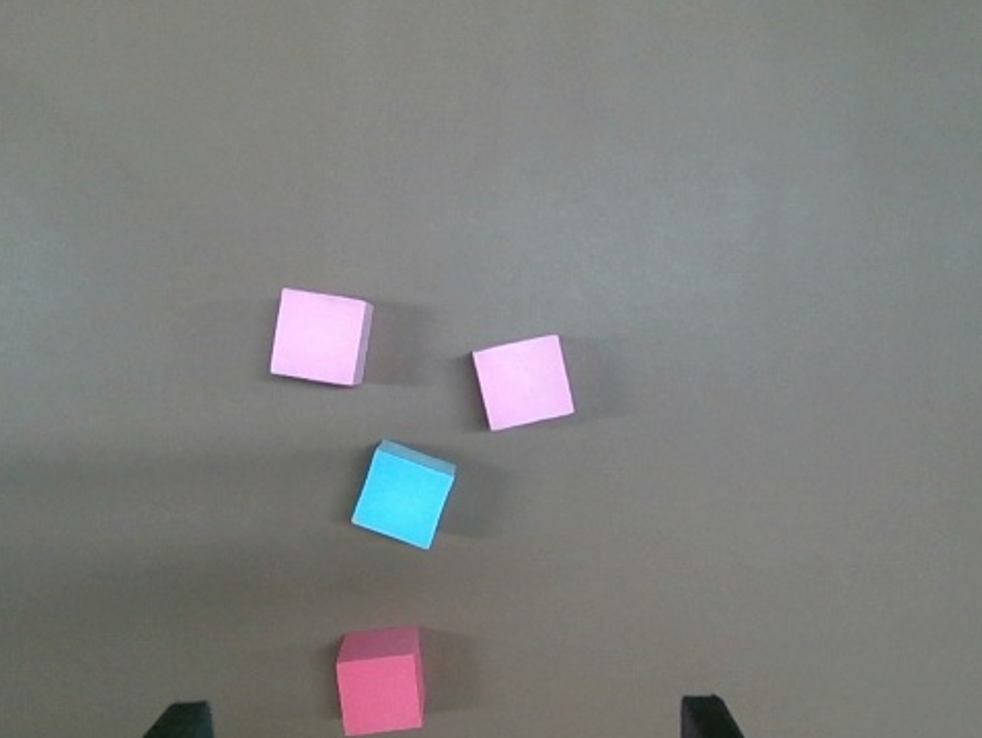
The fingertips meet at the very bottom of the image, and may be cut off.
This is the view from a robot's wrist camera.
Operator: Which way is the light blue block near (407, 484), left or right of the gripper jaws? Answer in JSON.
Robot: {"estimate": "left"}
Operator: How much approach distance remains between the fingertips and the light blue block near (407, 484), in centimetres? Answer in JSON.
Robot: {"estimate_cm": 42.0}
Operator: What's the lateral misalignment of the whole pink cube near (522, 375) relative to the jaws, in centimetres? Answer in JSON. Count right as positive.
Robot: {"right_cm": 3.0}
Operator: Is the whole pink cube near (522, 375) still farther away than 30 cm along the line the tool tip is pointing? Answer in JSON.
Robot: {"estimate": true}
